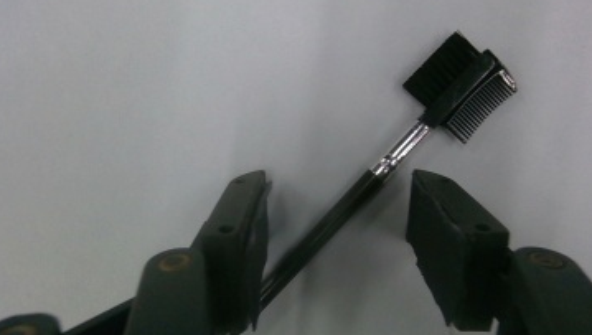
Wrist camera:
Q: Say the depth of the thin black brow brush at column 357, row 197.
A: I'd say 10.6 centimeters.
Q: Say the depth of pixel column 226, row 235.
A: I'd say 6.7 centimeters.
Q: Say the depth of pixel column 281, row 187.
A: I'd say 10.8 centimeters.
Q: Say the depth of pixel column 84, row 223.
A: I'd say 10.8 centimeters.
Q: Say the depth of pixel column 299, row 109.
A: I'd say 10.8 centimeters.
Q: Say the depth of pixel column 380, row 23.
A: I'd say 10.8 centimeters.
